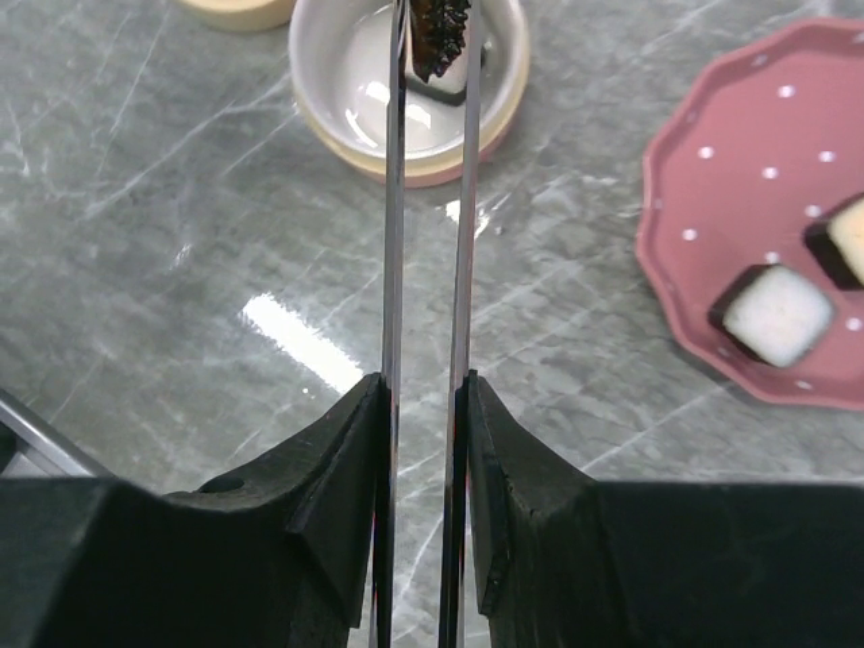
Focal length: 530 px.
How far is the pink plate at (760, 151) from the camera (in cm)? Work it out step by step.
Real span ≈ 17.5 cm
Edges: (750, 45), (750, 392)
Span in the image = 392 - 45 = 347 px
Distance from the camera = focal length × real span / span in the image = 530 × 17.5 / 347 = 26.7 cm
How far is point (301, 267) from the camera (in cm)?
30.7
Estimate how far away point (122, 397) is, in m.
0.318
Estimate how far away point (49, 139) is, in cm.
31.5
